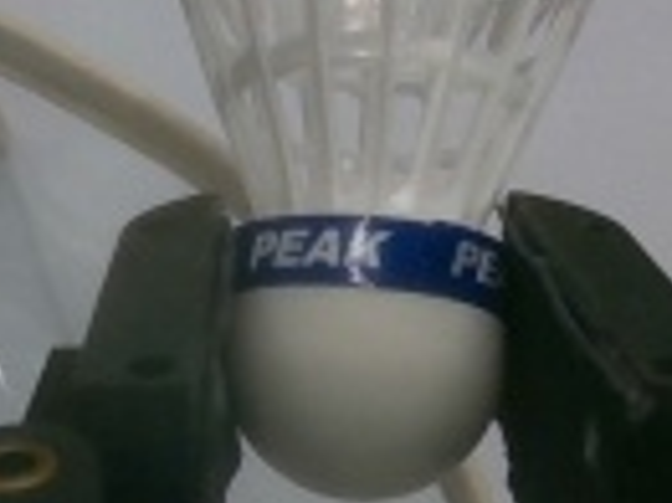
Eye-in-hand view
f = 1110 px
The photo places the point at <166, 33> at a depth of 17 in.
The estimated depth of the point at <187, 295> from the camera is 3 in.
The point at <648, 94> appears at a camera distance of 20 in.
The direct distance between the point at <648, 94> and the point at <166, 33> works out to 9 in.
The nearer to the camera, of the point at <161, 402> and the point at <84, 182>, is the point at <161, 402>.
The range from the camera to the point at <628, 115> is 20 in.
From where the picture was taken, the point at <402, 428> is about 3 in away.
